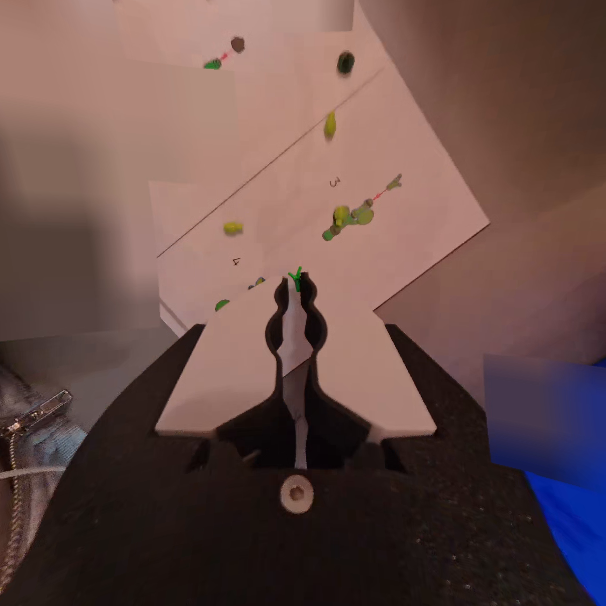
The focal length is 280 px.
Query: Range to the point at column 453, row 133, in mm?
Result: Along the camera's viewing axis, the point at column 453, row 133 is 145 mm out.
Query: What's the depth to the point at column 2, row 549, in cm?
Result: The camera sees the point at column 2, row 549 at a depth of 12.6 cm.
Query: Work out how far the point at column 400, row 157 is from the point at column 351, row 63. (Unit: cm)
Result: Measured in 3D, the distance from the point at column 400, row 157 to the point at column 351, row 63 is 4.9 cm.
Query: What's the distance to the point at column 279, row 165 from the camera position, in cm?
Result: Seen from the camera, the point at column 279, row 165 lies at a depth of 14.4 cm.
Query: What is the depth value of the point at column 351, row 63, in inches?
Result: The distance from the camera to the point at column 351, row 63 is 5.2 in.
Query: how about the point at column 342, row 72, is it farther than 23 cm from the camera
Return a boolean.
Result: False
